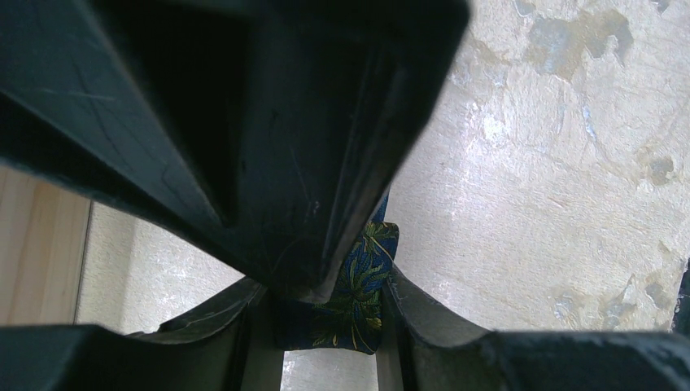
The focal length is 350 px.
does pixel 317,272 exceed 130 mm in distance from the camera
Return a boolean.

False

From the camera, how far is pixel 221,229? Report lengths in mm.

Roughly 70 mm.

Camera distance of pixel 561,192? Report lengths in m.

Approximately 0.158 m.

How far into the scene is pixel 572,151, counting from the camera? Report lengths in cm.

Roughly 15.7 cm from the viewpoint.

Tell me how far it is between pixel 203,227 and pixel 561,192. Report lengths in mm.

Around 154 mm, point to point.

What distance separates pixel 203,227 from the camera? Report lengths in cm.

Pixel 203,227 sits about 6.8 cm away.

